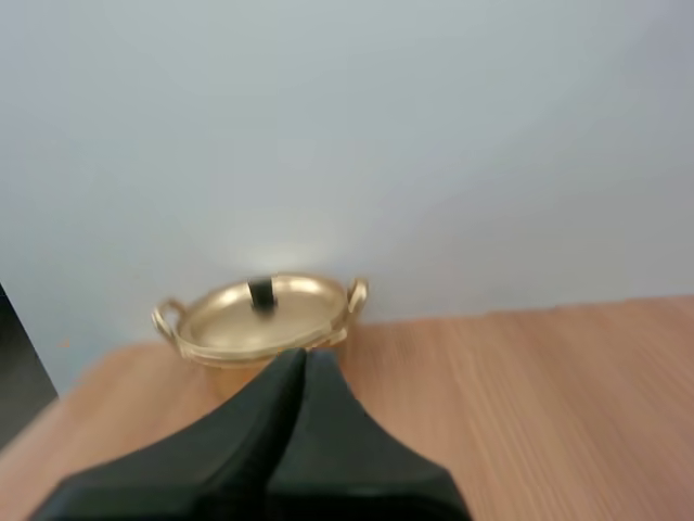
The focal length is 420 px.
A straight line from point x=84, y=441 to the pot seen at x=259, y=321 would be 7.6 inches long.
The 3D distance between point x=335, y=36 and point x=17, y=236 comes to 17.2 inches.
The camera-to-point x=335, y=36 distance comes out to 15.9 inches.
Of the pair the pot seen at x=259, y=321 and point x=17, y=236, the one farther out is point x=17, y=236.
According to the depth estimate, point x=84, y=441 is 15.0 inches from the camera.
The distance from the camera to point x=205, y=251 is 19.6 inches.
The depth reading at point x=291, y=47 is 16.1 inches.
